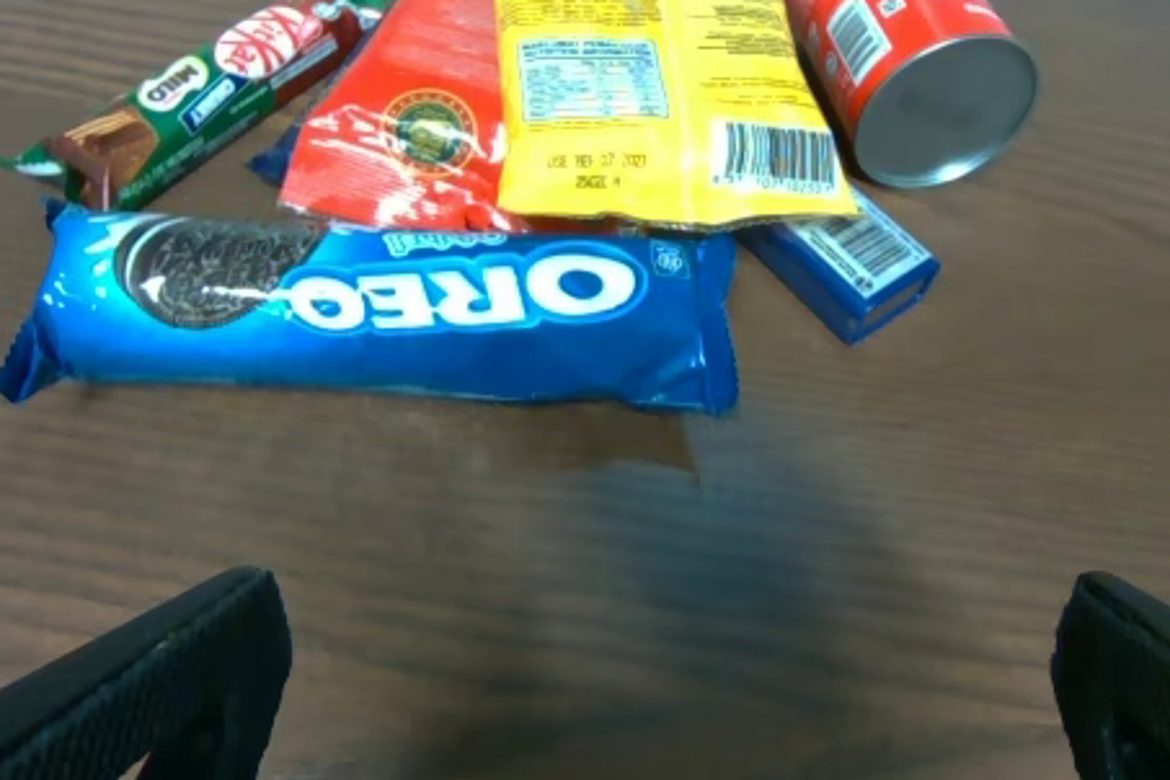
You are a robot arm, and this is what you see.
- Using the usual image convention with the origin at the top-left corner, which has a greater row index: the blue Oreo pack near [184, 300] or the KitKat bar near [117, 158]?
- The blue Oreo pack
- Tapping the yellow packet near [662, 112] on its right side as the camera sees it: will that move the yellow packet near [662, 112] away from the KitKat bar?
- No
- If the camera photo were rotated 180 degrees, which side of the yellow packet near [662, 112] would the KitKat bar appear on: right or left?
- Right
